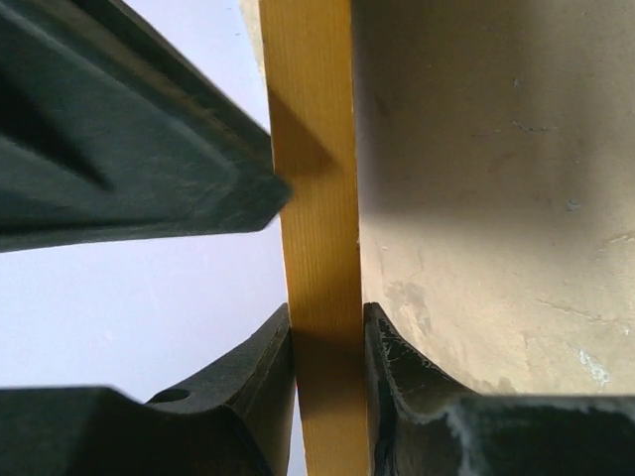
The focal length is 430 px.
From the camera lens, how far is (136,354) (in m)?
0.608

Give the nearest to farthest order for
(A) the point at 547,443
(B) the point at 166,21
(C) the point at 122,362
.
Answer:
(A) the point at 547,443
(C) the point at 122,362
(B) the point at 166,21

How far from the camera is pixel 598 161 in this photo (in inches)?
7.13

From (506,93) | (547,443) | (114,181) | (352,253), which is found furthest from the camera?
(506,93)

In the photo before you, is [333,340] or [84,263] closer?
[333,340]

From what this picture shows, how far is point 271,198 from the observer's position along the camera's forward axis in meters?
0.090

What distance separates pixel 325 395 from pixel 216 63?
70.1 centimetres

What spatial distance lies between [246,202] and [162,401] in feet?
0.129

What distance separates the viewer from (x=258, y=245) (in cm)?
67.4

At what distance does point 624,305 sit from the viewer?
0.608 ft

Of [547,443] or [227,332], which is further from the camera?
[227,332]

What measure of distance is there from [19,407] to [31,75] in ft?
0.211

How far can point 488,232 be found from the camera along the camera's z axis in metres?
0.265

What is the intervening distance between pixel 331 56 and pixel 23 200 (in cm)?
7.0

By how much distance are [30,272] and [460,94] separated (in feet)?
1.957

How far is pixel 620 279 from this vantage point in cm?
18.4

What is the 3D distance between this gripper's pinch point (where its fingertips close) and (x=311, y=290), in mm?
36

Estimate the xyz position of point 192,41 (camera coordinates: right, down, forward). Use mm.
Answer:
(-201, -321, 715)

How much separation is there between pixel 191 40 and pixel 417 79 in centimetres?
54.3

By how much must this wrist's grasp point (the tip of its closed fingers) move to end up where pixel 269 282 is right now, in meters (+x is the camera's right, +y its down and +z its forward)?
(-0.078, 0.042, 0.519)

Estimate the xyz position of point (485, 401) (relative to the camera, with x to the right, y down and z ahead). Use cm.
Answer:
(1.3, 1.3, 3.2)

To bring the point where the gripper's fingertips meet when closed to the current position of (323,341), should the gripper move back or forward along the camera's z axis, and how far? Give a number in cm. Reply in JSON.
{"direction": "back", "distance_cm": 2.9}

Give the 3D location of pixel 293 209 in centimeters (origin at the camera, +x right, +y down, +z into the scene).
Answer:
(-0.6, -0.7, 10.9)

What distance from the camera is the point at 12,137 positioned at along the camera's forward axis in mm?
79

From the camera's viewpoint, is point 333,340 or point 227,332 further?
point 227,332

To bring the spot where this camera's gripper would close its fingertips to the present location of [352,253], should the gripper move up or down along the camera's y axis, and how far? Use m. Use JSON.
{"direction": "up", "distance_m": 0.022}

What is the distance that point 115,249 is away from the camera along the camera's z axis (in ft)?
2.059
